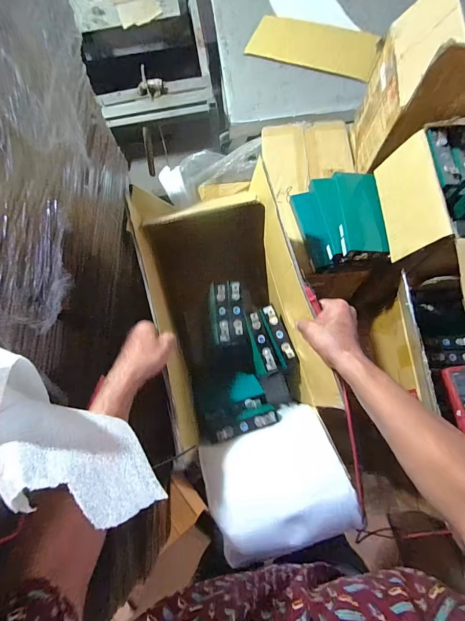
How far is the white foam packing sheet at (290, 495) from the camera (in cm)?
53.4
